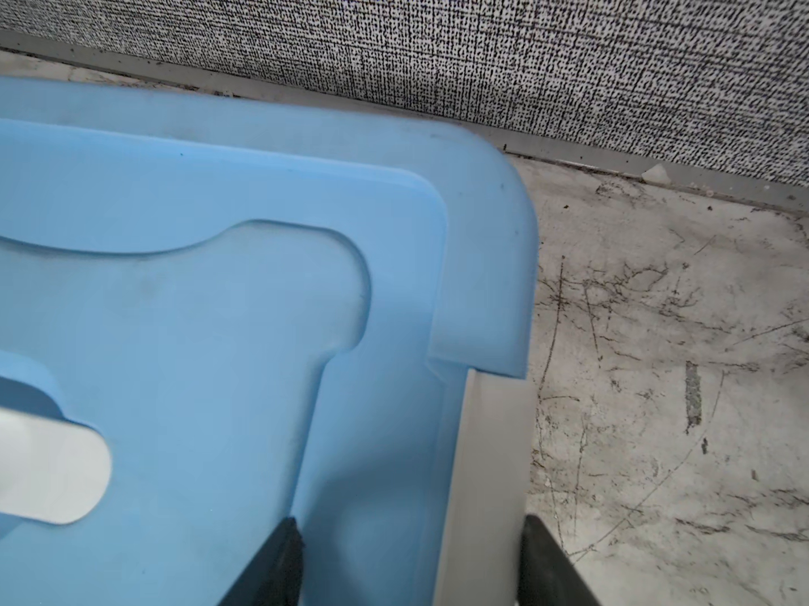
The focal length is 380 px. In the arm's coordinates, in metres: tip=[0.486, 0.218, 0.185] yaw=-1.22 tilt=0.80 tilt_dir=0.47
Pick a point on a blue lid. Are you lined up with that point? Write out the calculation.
Blue lid: at (244, 277)
Spot straight below the gripper: (391, 543)
Error right in the picture ≈ -0.045 m
Error up in the picture ≈ 0.069 m
Picture right, in the arm's axes = (cos(yaw), sin(yaw)) = (cos(-1.22), sin(-1.22)) = (0.344, -0.939)
Picture up, in the arm's axes = (-sin(yaw), cos(yaw)) = (0.939, 0.344)
Move = error right × picture right + error up × picture up = -0.045 × (0.344, -0.939) + 0.069 × (0.939, 0.344) = (0.049, 0.066) m
Goal = tip + move = (0.486, 0.218) + (0.049, 0.066) = (0.535, 0.284) m
Distance to move = √(0.049² + 0.066²) = 0.082 m
Lined up (within 0.02 m)? 0.082 ≥ 0.02, so no
